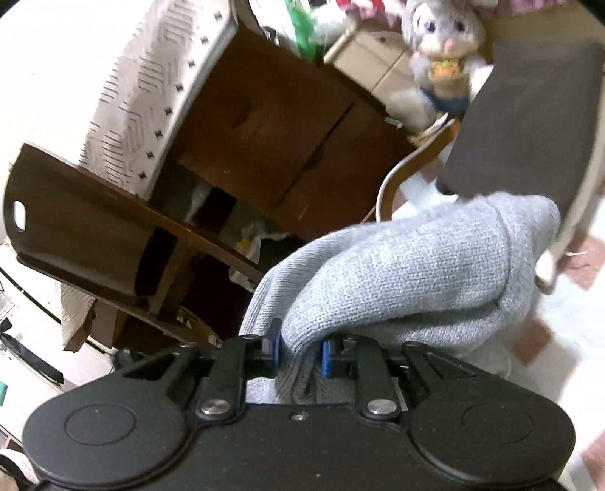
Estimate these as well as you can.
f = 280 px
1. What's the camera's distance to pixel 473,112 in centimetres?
Maybe 38.3 cm.
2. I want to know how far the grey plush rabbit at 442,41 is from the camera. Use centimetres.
It's roughly 40.7 cm from the lens.
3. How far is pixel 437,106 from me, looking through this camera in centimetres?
Depth: 55.7 cm.
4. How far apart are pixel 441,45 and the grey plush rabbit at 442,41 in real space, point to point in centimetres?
Close to 1.1 cm.
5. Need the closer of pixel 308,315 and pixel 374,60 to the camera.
It's pixel 308,315.
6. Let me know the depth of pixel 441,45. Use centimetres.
Somewhere near 41.7 cm.
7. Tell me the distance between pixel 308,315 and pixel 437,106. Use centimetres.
About 70.0 cm, straight-line.
